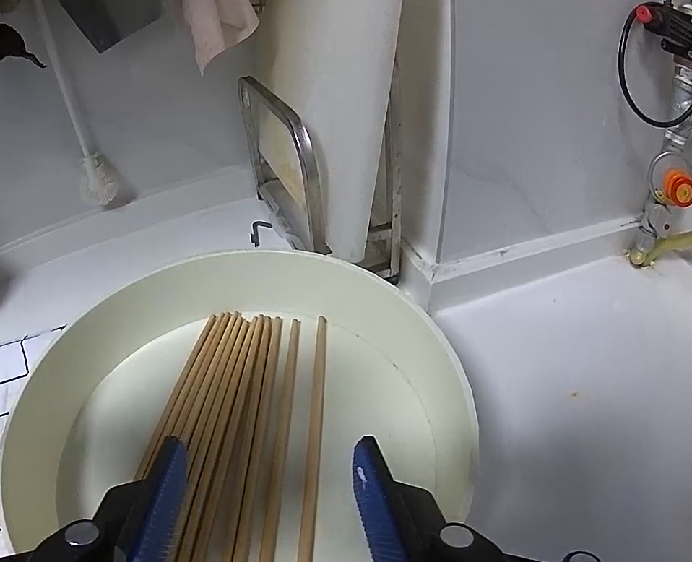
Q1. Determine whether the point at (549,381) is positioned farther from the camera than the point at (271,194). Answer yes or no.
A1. no

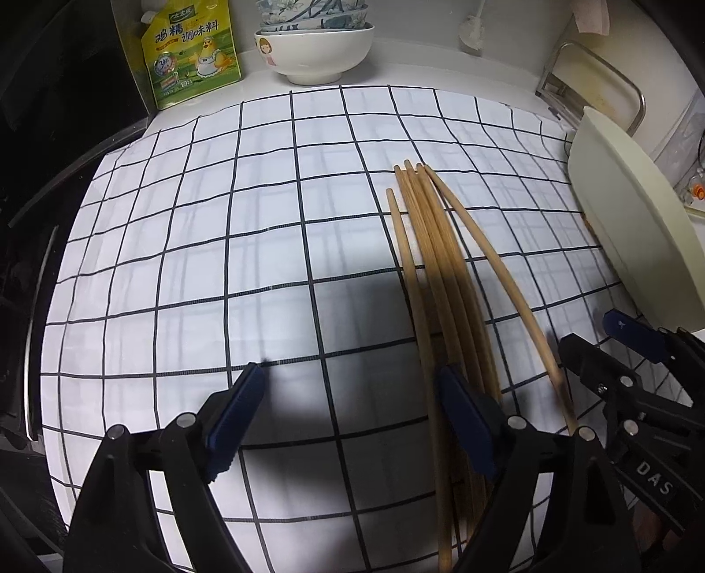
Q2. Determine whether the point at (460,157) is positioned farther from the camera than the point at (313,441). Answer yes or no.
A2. yes

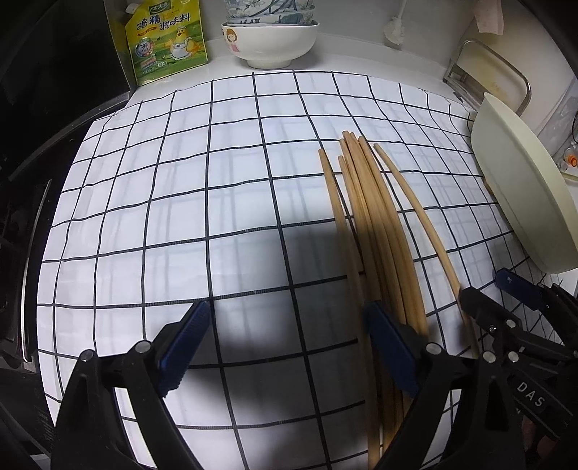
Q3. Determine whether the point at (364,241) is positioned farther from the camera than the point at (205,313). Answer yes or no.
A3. yes

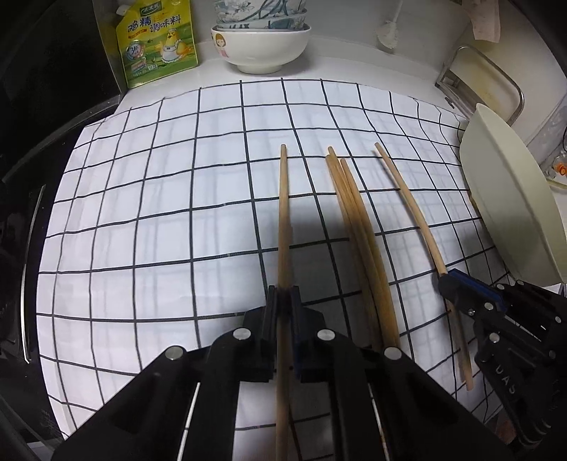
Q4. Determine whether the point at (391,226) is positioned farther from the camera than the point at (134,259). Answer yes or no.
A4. yes

